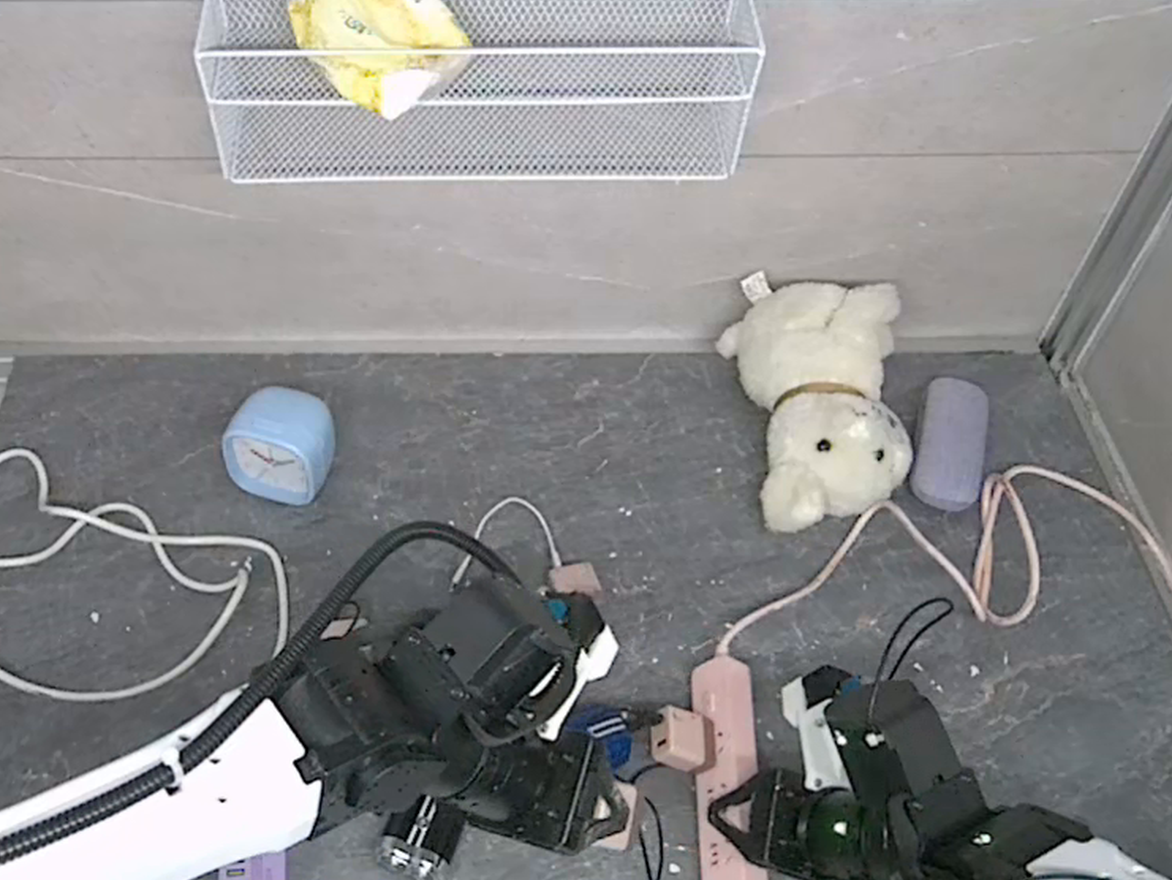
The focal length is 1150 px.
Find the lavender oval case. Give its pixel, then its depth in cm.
(951, 467), 109.3 cm
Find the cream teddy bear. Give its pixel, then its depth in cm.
(835, 440), 104.9 cm
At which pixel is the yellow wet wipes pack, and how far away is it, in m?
(364, 7), 0.882 m
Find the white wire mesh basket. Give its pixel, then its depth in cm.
(567, 79), 90.8 cm
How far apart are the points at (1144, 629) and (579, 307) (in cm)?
60.4
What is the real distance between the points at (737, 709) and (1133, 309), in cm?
64.9
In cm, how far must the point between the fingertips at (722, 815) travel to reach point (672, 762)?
5.4
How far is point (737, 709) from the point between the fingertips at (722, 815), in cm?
8.5
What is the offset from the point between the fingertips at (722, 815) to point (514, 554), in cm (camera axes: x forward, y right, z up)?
18.5, -14.9, 18.3
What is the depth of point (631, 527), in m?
1.091
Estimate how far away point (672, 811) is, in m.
0.912
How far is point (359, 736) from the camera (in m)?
0.526
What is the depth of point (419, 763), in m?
0.549
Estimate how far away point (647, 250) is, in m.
1.185
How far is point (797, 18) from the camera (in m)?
0.986
